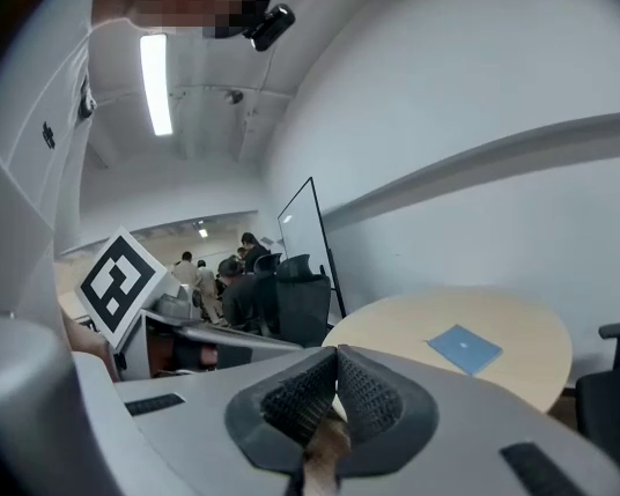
the notebook at 464,347/point 374,212 farther from lens = point 374,212
point 382,293 compared to point 288,105, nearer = point 382,293
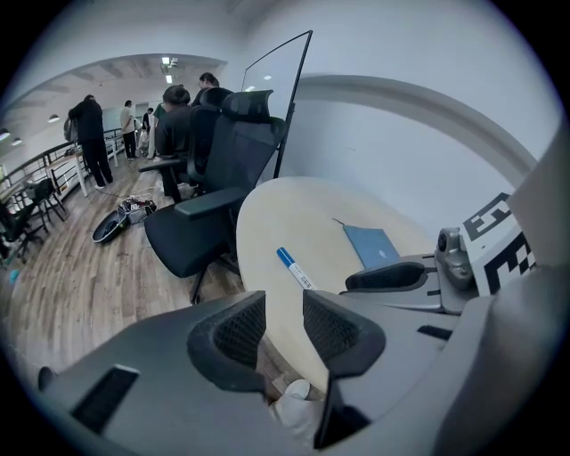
point 250,190/the marker at 295,268 farther from lens = point 250,190
point 340,184 compared to point 355,260, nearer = point 355,260
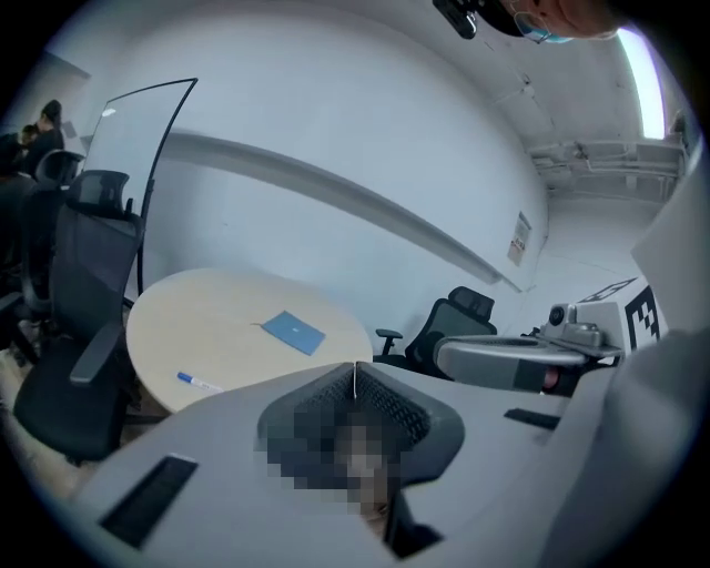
point 331,266/the notebook at 293,330 farther from lens = point 331,266
point 436,186 compared to point 394,286, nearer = point 436,186
